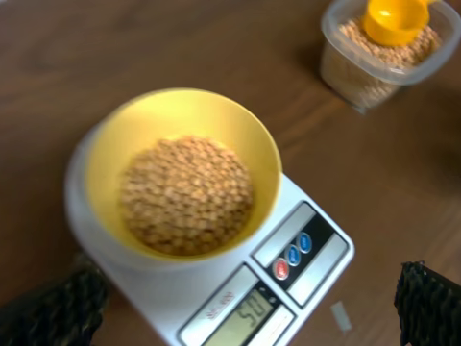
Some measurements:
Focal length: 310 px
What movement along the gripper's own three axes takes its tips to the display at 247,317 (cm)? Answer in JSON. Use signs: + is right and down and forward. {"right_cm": -0.4, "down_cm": 11.3, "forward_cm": 8.0}
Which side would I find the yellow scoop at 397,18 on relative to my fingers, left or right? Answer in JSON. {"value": "right"}
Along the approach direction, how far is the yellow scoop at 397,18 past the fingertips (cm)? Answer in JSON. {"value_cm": 31.7}
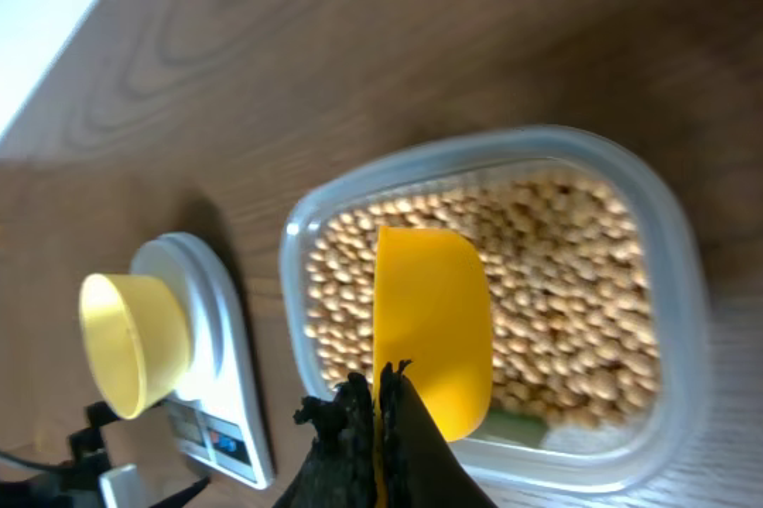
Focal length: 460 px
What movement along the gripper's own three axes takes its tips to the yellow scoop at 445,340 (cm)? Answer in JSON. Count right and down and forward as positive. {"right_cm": 2.1, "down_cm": -0.3, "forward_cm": 2.4}
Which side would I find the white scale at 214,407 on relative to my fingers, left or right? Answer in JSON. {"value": "left"}
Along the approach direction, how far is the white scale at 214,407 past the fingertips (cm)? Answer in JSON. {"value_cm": 23.2}
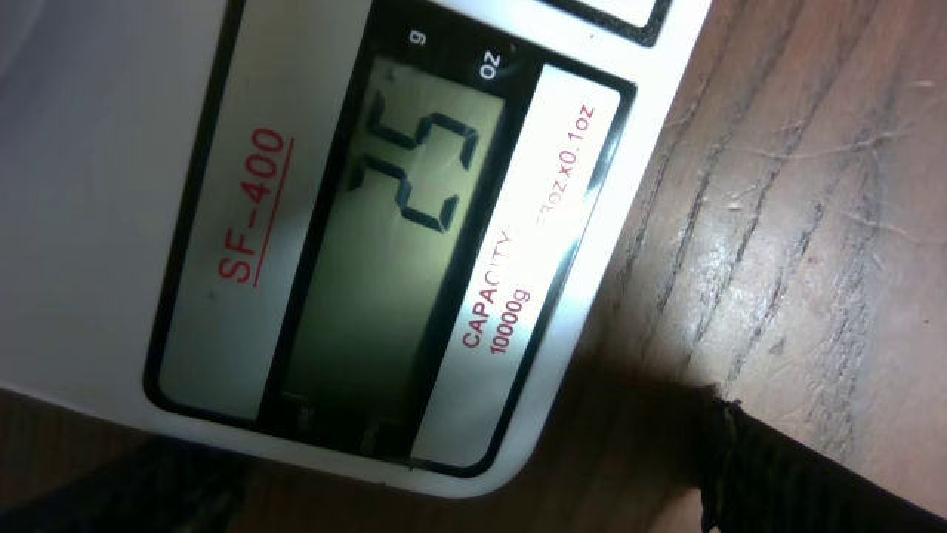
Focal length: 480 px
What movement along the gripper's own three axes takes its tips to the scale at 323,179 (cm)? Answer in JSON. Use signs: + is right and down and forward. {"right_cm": -2.1, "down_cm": -5.3, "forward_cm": -0.2}
